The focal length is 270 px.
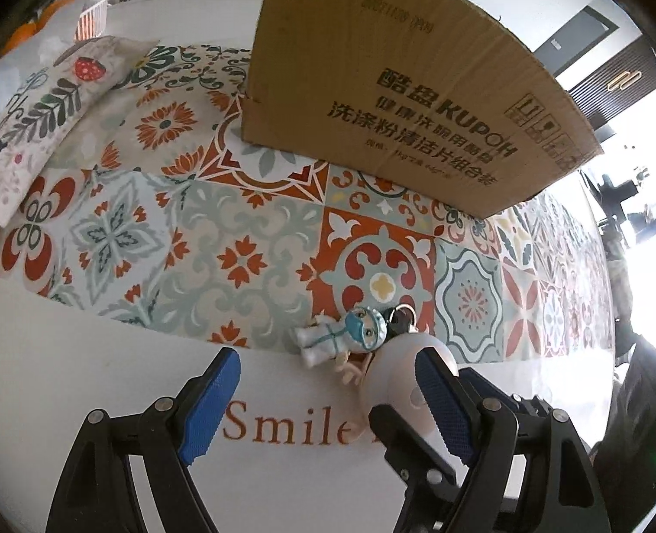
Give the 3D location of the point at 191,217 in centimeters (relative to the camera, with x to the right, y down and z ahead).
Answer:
(-8.6, -3.2, 15.0)

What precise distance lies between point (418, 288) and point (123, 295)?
199 mm

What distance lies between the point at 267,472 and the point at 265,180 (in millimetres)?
189

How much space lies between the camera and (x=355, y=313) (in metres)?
0.144

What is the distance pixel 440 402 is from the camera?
8.5 centimetres

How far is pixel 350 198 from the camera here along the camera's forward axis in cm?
19.0

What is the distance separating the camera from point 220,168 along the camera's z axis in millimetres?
165

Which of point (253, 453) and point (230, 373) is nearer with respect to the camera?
point (230, 373)

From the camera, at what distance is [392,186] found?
207mm

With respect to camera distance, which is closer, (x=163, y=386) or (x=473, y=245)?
(x=163, y=386)

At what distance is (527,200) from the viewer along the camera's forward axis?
17.9 cm

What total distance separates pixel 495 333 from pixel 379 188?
16.5 cm

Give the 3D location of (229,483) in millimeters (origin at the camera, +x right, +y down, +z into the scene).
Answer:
(-60, 128, 111)

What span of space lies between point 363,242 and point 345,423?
121 mm

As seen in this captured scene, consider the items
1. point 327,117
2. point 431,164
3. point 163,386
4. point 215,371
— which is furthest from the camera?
point 431,164

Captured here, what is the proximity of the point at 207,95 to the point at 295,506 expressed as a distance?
32.1 cm

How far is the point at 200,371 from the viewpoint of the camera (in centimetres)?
12.8

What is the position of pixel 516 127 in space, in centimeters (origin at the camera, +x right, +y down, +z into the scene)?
(11.6, -8.8, 11.7)

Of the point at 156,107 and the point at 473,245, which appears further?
the point at 473,245

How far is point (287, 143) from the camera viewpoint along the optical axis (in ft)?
0.564

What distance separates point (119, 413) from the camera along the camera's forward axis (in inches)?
4.04

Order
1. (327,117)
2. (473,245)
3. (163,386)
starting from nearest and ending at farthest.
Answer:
(163,386), (327,117), (473,245)

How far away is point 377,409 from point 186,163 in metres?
0.193
